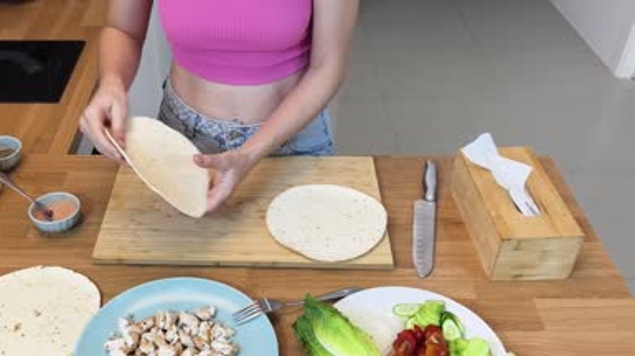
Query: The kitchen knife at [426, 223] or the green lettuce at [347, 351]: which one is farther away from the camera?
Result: The kitchen knife.
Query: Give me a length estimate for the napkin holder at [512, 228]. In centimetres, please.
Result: 26.3 cm.
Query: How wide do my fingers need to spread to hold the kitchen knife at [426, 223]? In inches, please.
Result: 1.6 in.
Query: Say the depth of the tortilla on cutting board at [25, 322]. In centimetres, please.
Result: 160.0 cm.
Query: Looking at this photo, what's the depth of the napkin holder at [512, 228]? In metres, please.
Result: 1.625 m.
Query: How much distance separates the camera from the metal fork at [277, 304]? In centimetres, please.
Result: 160.2 cm.
